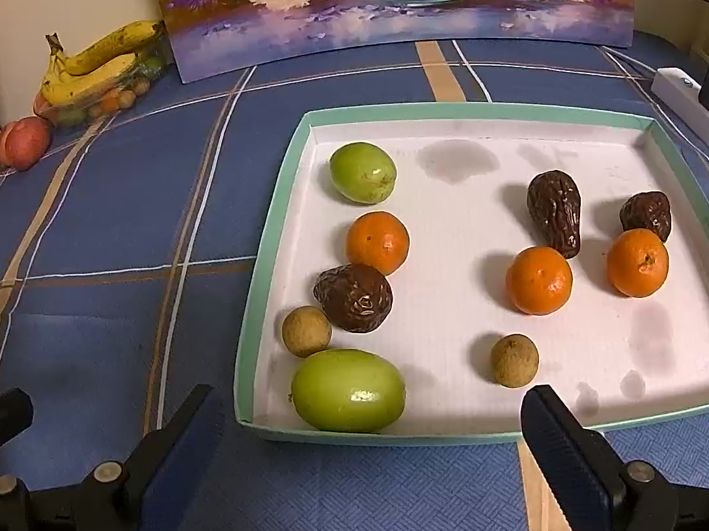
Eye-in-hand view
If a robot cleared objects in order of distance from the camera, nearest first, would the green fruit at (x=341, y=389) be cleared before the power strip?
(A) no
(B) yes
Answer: B
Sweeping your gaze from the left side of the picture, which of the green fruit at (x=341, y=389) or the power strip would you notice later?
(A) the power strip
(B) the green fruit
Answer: A
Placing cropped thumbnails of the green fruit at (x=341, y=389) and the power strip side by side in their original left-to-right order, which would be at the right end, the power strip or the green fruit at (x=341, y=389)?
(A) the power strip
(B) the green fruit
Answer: A
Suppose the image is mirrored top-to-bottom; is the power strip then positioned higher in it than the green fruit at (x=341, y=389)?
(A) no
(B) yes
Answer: A
